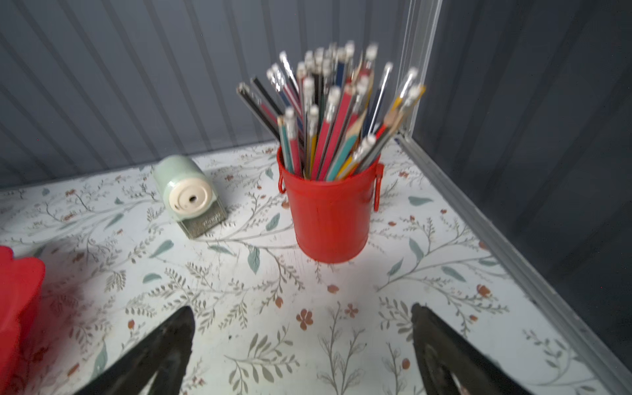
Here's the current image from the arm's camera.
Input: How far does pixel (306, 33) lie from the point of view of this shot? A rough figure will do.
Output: about 38 cm
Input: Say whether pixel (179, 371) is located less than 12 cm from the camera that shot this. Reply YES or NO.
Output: YES
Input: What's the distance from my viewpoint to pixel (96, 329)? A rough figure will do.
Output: about 23 cm
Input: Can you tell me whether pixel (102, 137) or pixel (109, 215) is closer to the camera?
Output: pixel (109, 215)
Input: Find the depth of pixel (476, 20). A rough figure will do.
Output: about 29 cm
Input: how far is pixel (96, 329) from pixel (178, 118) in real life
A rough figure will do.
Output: about 34 cm
